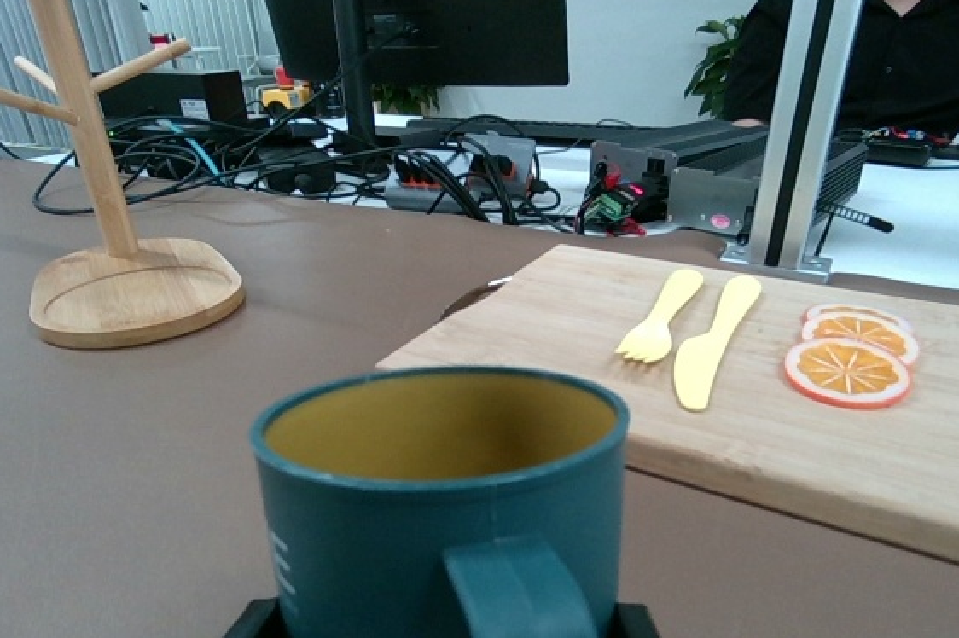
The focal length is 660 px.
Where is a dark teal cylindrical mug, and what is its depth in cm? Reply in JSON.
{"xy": [444, 500], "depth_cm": 10.5}
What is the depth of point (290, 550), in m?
0.12
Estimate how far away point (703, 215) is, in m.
0.63
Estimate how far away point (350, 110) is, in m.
0.92
